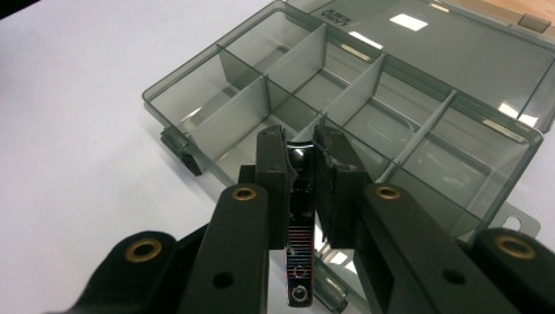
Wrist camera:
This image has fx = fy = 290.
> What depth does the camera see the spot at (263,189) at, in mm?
76 mm.
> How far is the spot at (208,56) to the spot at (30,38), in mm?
232 mm.
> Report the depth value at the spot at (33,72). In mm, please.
266 mm.
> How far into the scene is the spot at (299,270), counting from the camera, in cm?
10.4 cm.
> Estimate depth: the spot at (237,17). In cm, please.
28.2 cm.
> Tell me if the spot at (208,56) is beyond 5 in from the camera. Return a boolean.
True
